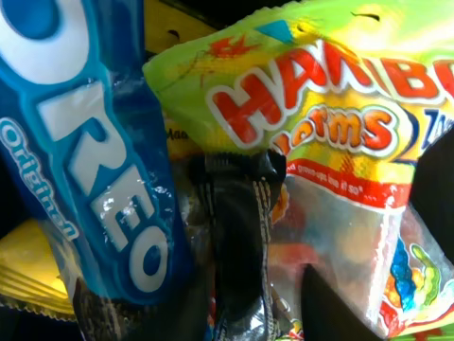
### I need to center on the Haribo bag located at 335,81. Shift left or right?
right

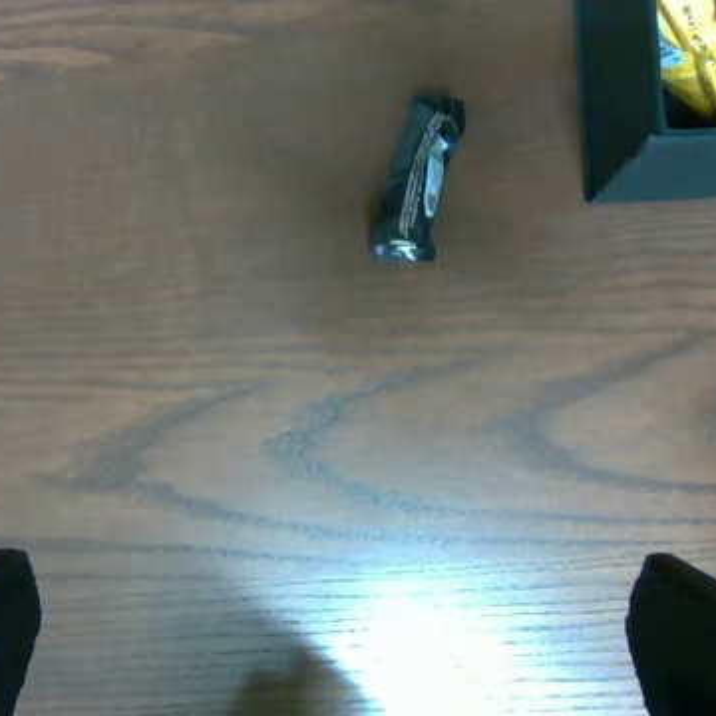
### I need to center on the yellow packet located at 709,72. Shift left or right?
right

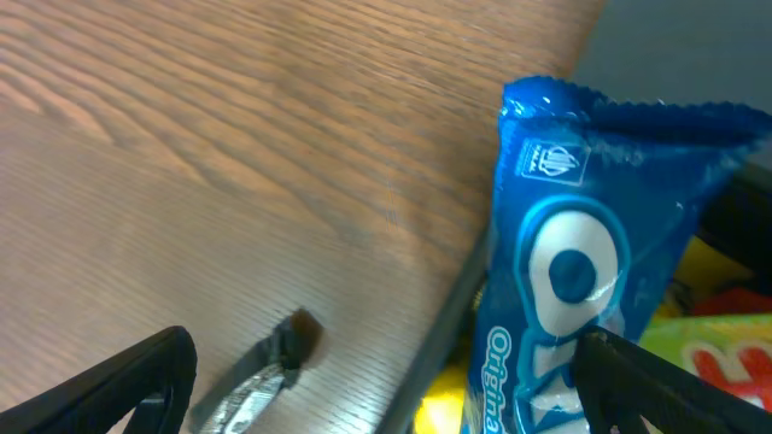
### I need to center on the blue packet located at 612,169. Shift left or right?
right

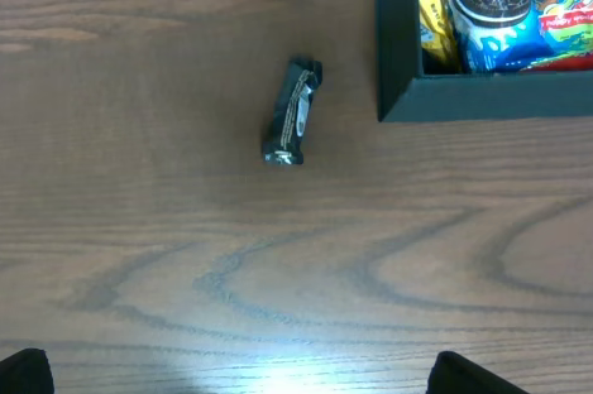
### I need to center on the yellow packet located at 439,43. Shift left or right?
right

